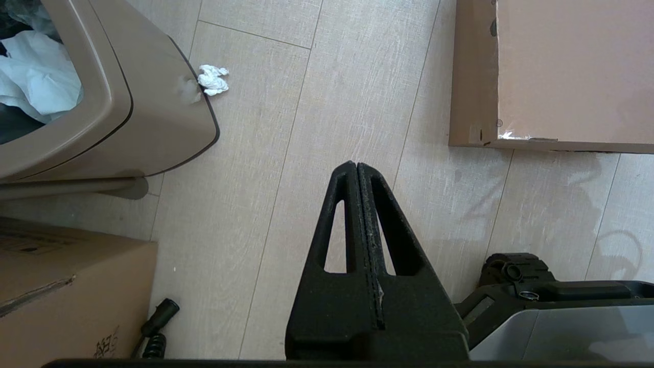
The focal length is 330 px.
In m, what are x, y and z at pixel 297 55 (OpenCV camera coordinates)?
(-0.049, -0.222, 0.549)

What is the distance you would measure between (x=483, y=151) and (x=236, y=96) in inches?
17.08

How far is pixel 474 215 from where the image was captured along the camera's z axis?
1.885 ft

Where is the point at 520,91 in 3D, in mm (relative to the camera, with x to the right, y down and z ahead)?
(264, -134, 448)

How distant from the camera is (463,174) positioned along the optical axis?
0.57 m

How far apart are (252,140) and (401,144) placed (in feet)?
0.82

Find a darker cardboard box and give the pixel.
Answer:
[66, 297]

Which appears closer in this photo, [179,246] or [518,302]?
[518,302]

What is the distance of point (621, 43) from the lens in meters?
0.45

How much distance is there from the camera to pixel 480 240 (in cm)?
57.8

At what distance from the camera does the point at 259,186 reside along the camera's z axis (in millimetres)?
560

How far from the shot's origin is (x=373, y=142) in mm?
558

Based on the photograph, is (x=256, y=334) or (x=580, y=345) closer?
(x=580, y=345)

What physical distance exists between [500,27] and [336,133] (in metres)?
0.27

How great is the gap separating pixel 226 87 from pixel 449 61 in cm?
38.0

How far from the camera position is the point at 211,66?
1.830 ft

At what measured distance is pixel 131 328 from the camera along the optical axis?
22.06 inches
